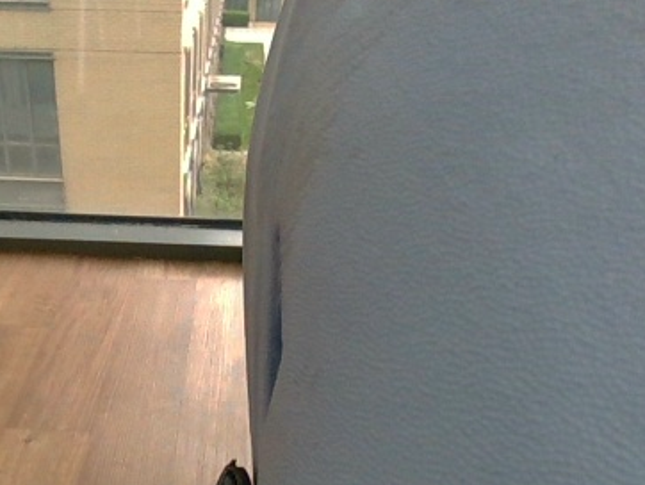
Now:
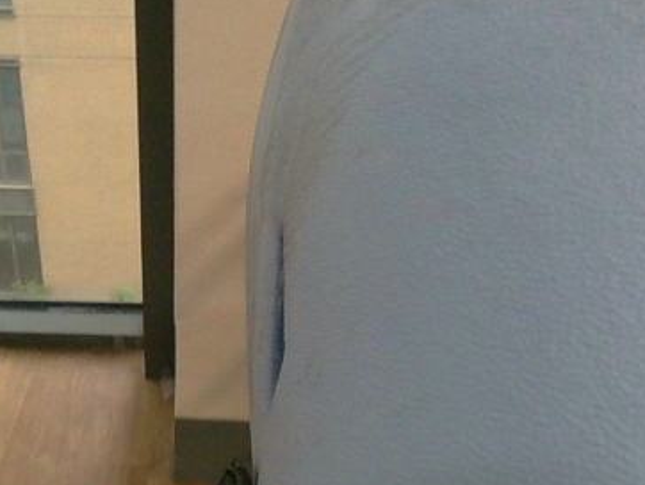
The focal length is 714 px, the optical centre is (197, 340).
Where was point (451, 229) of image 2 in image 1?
moved
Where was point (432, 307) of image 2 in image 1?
moved
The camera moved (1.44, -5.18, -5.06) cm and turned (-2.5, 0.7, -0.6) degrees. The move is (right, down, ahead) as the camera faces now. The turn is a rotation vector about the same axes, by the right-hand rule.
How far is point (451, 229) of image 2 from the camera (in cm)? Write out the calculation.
In image 1: it moved, so can't triangulate
Estimated depth ~ 6.3 cm
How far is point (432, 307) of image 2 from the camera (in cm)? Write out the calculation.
In image 1: it moved, so can't triangulate
Estimated depth ~ 6.4 cm
